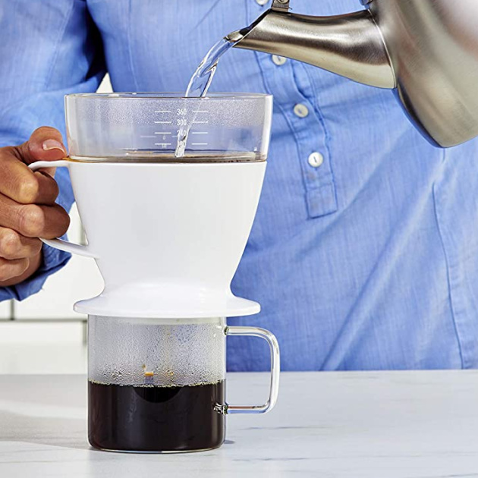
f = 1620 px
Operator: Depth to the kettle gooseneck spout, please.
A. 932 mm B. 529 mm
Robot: A. 932 mm
